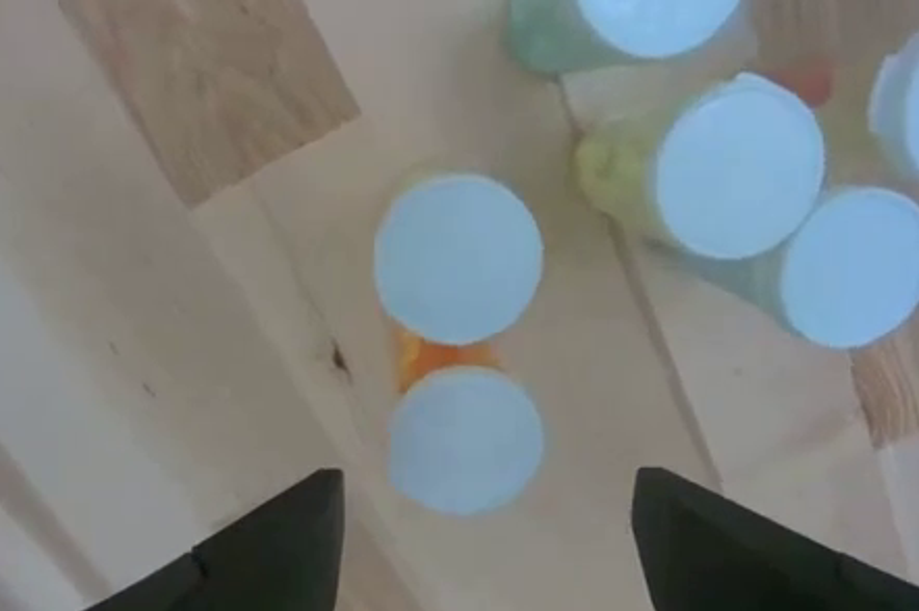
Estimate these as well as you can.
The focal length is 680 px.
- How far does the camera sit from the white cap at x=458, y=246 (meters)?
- 0.103 m
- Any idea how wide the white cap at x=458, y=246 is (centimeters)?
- 2.6 cm
